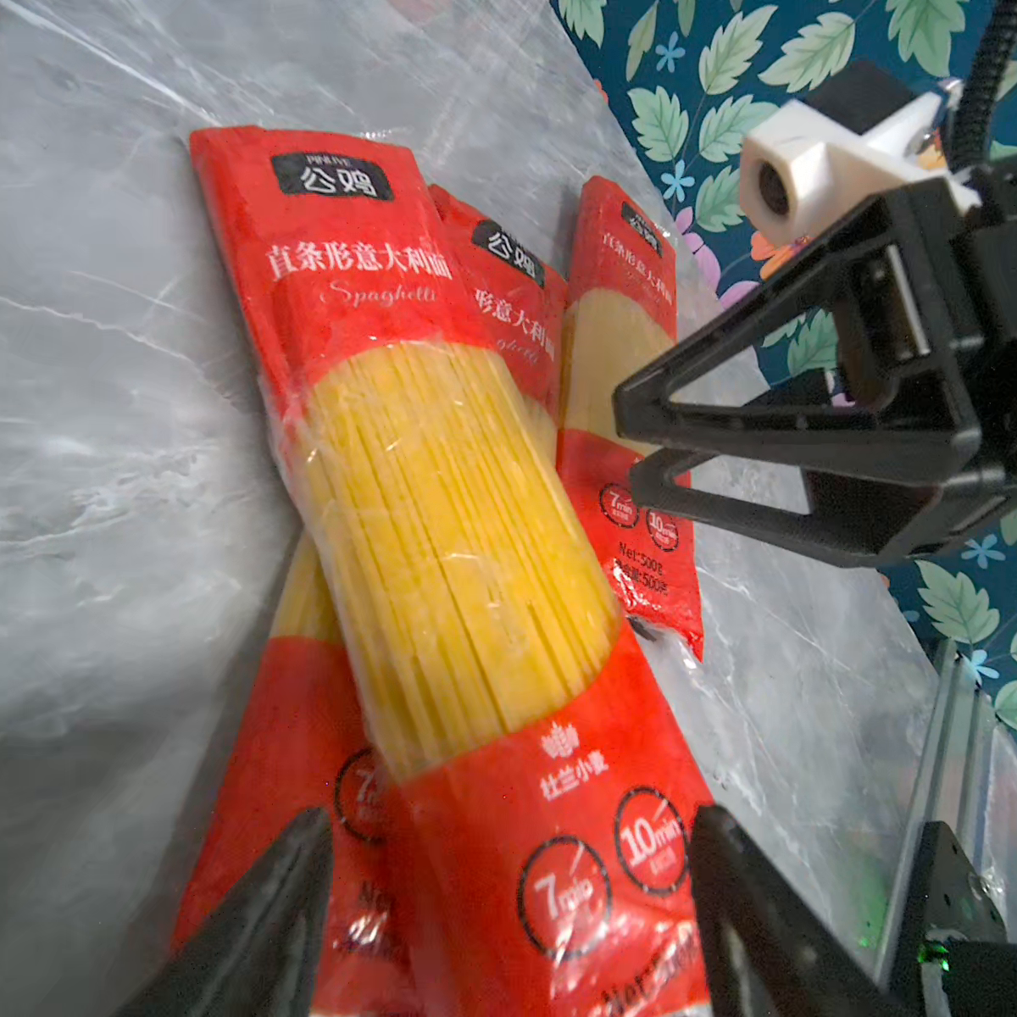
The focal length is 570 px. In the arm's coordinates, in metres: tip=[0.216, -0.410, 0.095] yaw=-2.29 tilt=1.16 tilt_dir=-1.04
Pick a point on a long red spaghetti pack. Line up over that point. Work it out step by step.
Long red spaghetti pack: pixel (547, 792)
Going straight down, the gripper lands at: (421, 858)
Gap right in the image ~ 0.018 m
Gap up in the image ~ 0.011 m
Image right, in the arm's axes = (cos(yaw), sin(yaw)) = (cos(-2.29), sin(-2.29)) = (-0.659, -0.752)
Image up, in the arm's axes = (-sin(yaw), cos(yaw)) = (0.752, -0.659)
Move = gap right * image right + gap up * image up = 0.018 * (-0.659, -0.752) + 0.011 * (0.752, -0.659) = (-0.004, -0.021) m
Goal = tip + move = (0.216, -0.410) + (-0.004, -0.021) = (0.212, -0.431) m
Distance to move = sqrt((-0.004)**2 + (-0.021)**2) = 0.021 m
Lined up before moving (within 0.02 m)? 0.021 >= 0.02, so no
